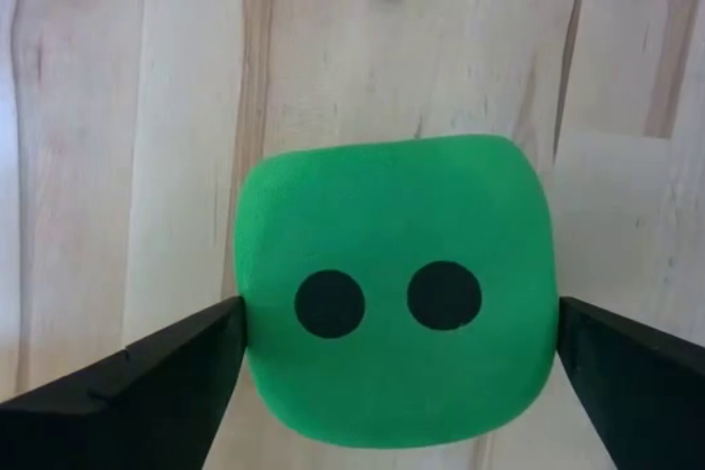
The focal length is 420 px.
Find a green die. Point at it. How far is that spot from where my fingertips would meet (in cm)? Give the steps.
Where the fingertips would meet: at (403, 312), depth ≈ 11.0 cm
Green die: at (396, 259), depth ≈ 10.2 cm
Ahead = object depth - fingertip depth = 10.2 - 11.0 = -0.8 cm
Right of the fingertips ≈ -0.2 cm
Down from the fingertips ≈ -1.4 cm
Total distance = √(ahead² + right² + down²) = √((-0.8)² + (-0.2)² + (-1.4)²) = 1.6 cm
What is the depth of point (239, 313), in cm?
10.1
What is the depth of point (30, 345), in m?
0.19
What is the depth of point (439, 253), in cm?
10.1
